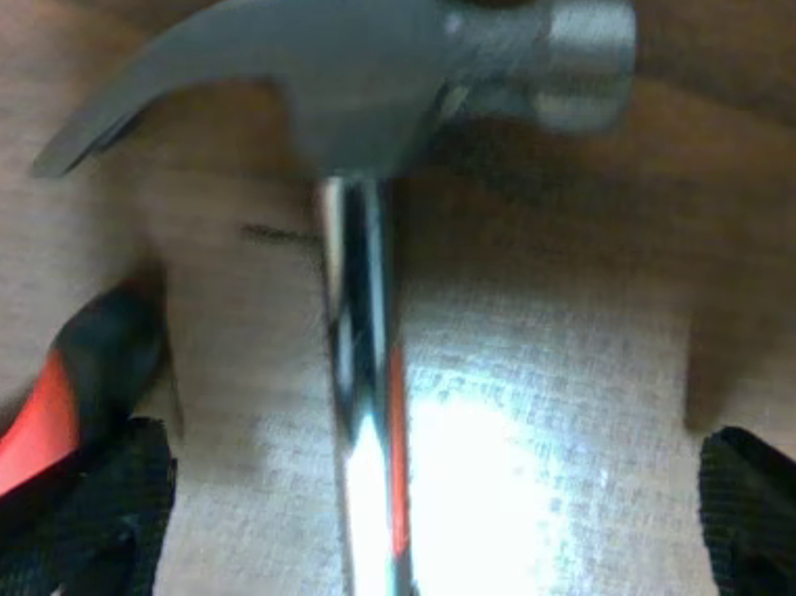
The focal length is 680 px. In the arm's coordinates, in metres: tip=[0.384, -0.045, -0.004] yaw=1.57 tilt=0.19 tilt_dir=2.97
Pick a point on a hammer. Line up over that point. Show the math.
Hammer: pixel (395, 61)
Where the gripper would land: (431, 431)
Error right in the image ≈ -0.004 m
Error up in the image ≈ 0.055 m
Image right, in the arm's axes = (cos(yaw), sin(yaw)) = (cos(1.57), sin(1.57)) = (0.001, 1.000)
Image up, in the arm's axes = (-sin(yaw), cos(yaw)) = (-1.000, 0.001)
Move = error right × image right + error up × image up = -0.004 × (0.001, 1.000) + 0.055 × (-1.000, 0.001) = (-0.055, -0.004) m
Goal = tip + move = (0.384, -0.045) + (-0.055, -0.004) = (0.329, -0.049) m
Length of the move = √((-0.055)² + (-0.004)²) = 0.055 m
Already lined up (within 0.02 m)? 0.055 ≥ 0.02, so no
